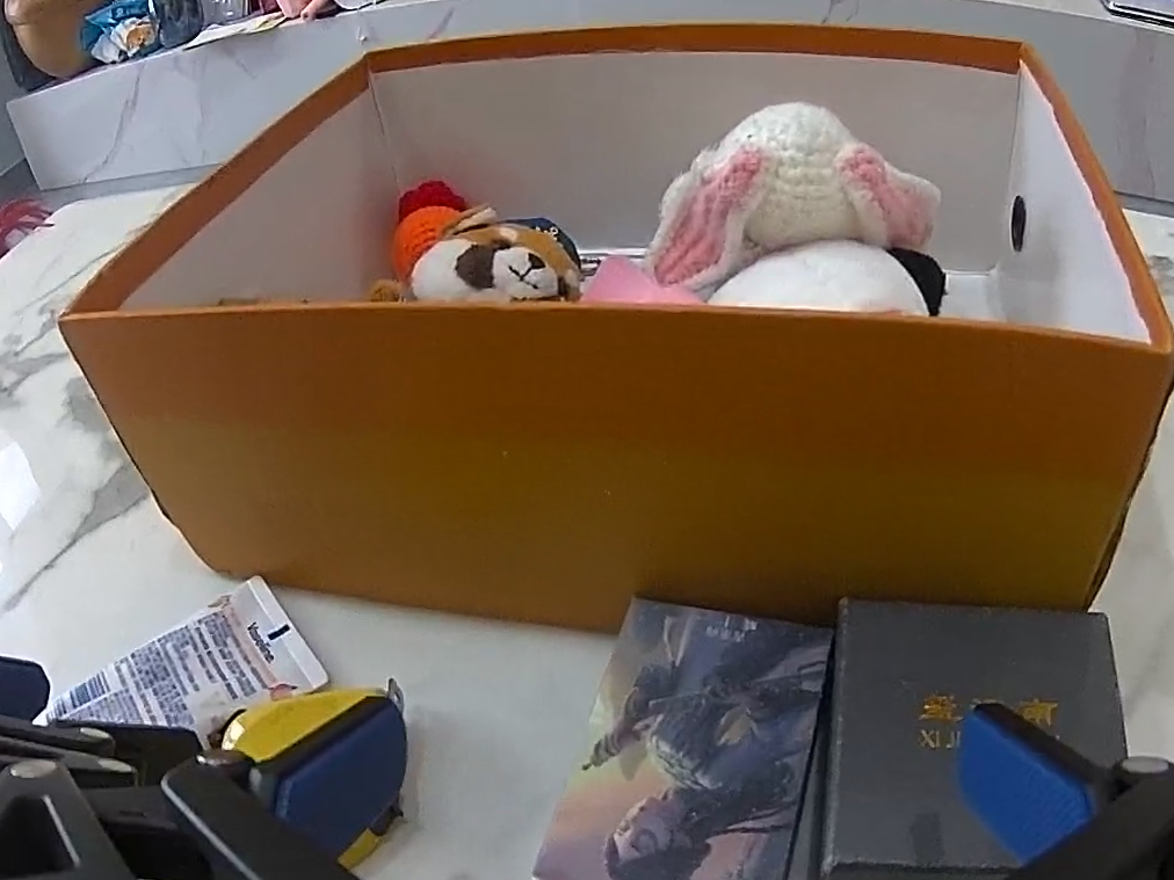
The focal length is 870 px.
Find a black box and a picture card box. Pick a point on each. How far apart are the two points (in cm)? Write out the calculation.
Black box: pixel (904, 843), depth ≈ 17.4 cm
Picture card box: pixel (678, 812), depth ≈ 19.4 cm
Gap across the image ≈ 4.9 cm
Depth gap = 19.4 − 17.4 = 2.0 cm
Straight-line distance = √(gap across the image² + depth gap²) = √(4.9² + 2.0²) = 5.3 cm
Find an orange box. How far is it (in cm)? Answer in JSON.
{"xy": [549, 460], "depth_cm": 20.6}
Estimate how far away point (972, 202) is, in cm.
34.9
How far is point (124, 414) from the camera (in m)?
0.227
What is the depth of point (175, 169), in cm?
170.5
